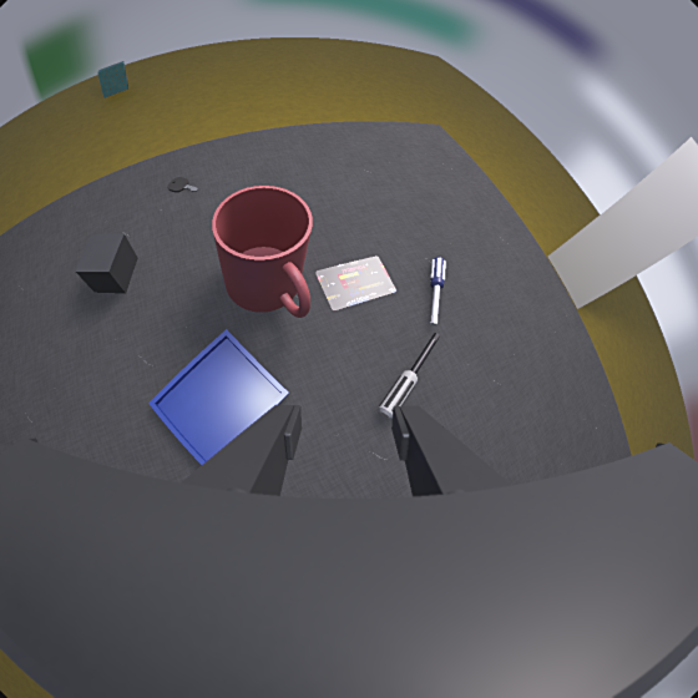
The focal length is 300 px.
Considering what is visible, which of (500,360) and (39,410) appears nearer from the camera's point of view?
(39,410)

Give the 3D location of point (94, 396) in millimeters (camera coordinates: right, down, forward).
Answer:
(-268, 50, 238)

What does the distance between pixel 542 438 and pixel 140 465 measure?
1.608 ft

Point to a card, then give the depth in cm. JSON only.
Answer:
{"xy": [354, 282], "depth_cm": 35.1}

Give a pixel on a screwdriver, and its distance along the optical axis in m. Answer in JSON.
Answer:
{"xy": [405, 383], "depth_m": 0.308}

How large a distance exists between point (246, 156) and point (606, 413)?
2.461ft

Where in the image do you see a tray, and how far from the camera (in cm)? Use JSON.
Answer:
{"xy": [216, 396], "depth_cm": 27.2}

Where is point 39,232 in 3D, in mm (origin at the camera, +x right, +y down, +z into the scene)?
(-468, -176, 262)

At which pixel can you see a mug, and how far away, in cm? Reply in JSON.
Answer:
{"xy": [264, 234], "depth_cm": 31.3}

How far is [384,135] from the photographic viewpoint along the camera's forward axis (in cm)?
47.6

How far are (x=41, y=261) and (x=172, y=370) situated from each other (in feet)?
0.947

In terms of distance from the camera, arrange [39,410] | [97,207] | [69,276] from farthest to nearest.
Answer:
1. [97,207]
2. [69,276]
3. [39,410]

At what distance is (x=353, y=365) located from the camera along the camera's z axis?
31.9 cm

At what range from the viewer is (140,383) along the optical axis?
25.8cm

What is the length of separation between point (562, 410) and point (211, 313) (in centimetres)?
49.6

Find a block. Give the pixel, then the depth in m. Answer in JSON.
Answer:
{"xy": [107, 263], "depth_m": 0.236}

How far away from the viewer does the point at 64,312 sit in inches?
9.85

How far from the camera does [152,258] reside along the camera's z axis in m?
0.299

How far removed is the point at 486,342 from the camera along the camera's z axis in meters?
0.374

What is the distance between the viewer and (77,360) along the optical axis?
0.242m

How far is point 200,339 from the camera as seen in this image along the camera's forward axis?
0.288m

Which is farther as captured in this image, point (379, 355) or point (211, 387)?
point (379, 355)

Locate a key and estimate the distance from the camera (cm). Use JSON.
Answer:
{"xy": [181, 185], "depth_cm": 33.6}
